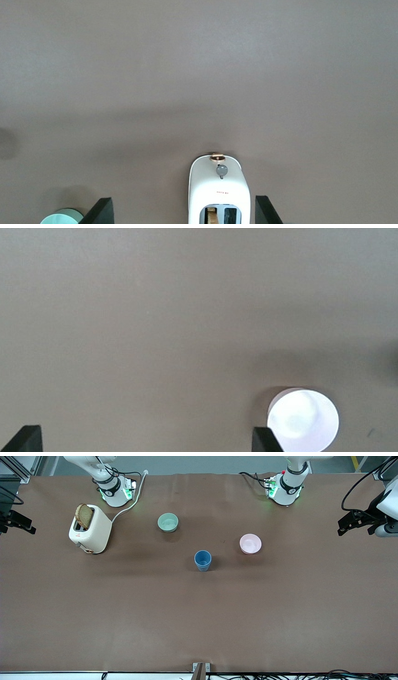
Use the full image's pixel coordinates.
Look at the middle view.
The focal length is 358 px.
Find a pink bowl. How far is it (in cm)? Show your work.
Pixel: (303, 422)
Edge pixels: (284, 390), (324, 449)
Size in pixels = sqrt((324 - 284)^2 + (449 - 390)^2) = 71 px
Real size ≈ 12.4 cm
Depth = focal length * real size / size in pixels = 358 * 12.4 / 71 = 62.5 cm
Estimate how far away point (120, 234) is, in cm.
60.5
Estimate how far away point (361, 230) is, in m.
0.588
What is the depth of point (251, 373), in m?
0.630
